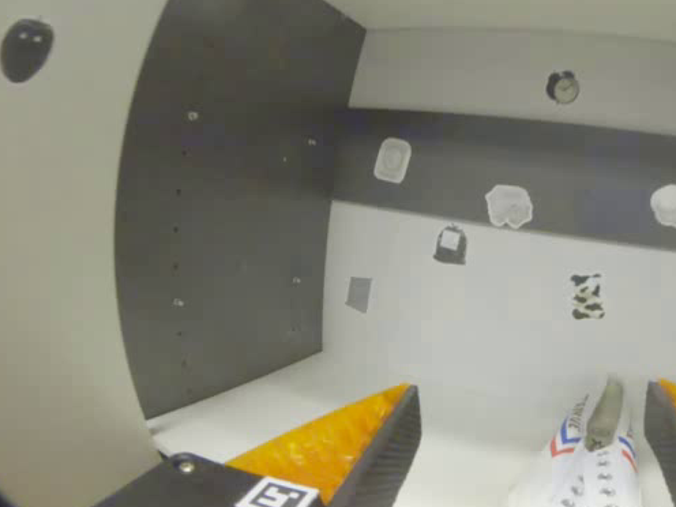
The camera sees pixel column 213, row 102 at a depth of 0.33m.
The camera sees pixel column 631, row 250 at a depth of 0.33m.
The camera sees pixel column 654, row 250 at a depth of 0.32m.
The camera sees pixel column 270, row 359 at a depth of 0.47m.
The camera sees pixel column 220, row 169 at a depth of 0.36m.
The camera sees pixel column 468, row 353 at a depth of 0.44m.
